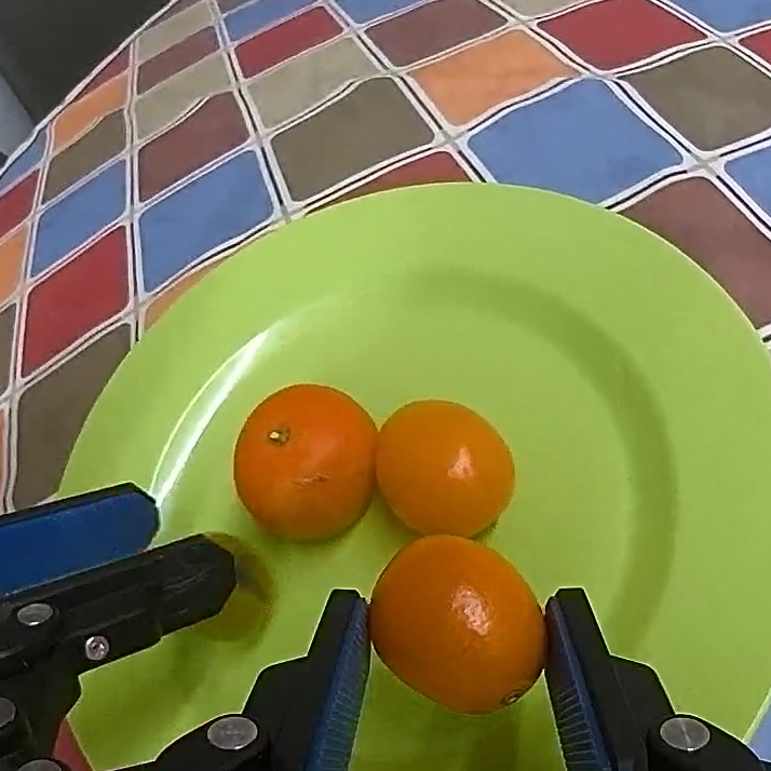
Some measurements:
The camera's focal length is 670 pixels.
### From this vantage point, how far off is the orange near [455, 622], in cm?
about 10.8 cm

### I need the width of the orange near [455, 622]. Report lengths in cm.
about 3.3 cm

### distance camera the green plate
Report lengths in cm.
about 17.0 cm

